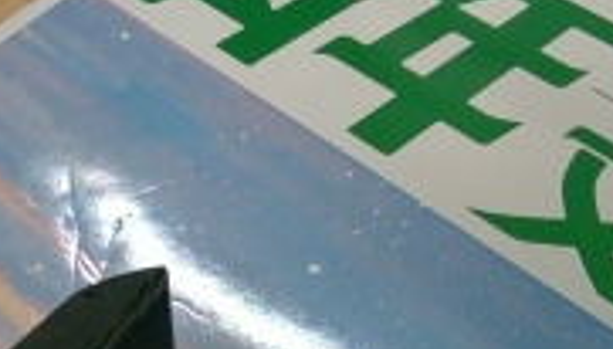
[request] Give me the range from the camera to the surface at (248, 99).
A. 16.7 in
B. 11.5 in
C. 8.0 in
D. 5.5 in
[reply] D
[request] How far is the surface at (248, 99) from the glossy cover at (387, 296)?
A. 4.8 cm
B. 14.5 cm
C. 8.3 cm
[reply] A
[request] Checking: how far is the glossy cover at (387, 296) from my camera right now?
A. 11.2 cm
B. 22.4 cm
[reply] A
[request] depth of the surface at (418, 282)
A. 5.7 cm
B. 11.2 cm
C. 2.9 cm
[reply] B
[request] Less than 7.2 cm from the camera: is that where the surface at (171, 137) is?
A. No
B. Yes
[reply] A
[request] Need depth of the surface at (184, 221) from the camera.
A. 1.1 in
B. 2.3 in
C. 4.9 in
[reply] C
